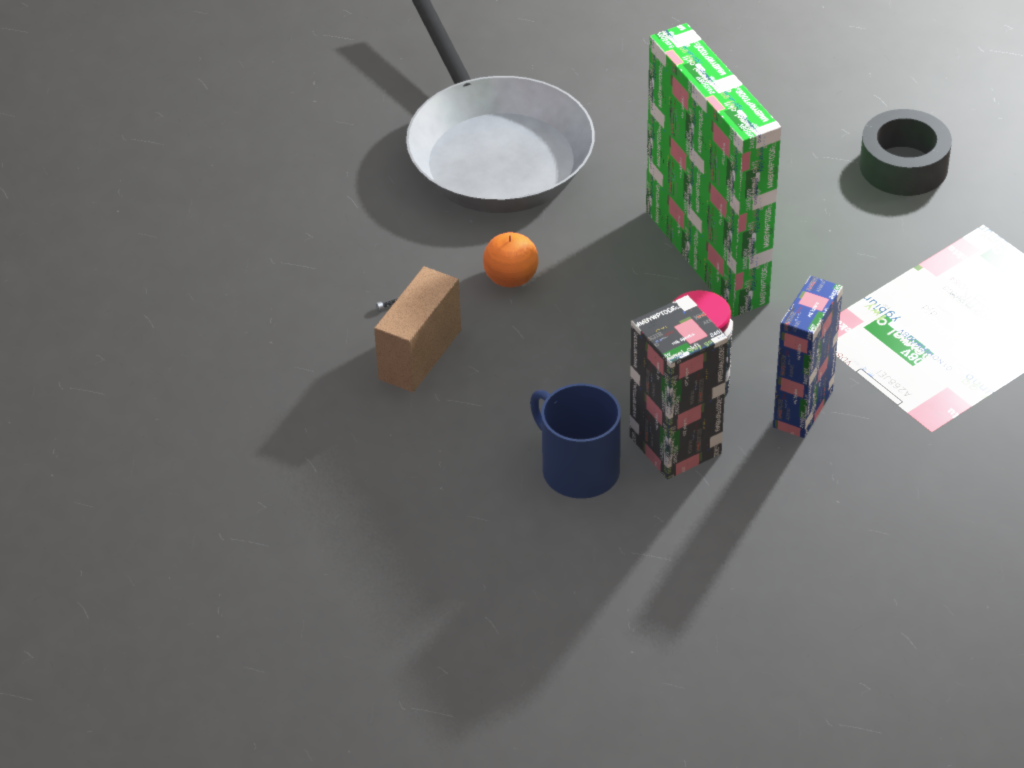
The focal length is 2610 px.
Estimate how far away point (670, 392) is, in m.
2.864
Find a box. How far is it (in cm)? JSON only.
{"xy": [711, 168], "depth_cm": 305.0}
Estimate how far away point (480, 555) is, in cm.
289.6
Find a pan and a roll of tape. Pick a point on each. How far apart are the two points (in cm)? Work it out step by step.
Pan: pixel (496, 135), depth ≈ 338.2 cm
Roll of tape: pixel (905, 169), depth ≈ 325.9 cm
Difference across the image ≈ 51.5 cm
Depth difference = 338.2 - 325.9 = 12.3 cm
Distance = √(difference across the image² + depth difference²) = √(51.5² + 12.3²) = 52.9 cm
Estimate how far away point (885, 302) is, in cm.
315.8
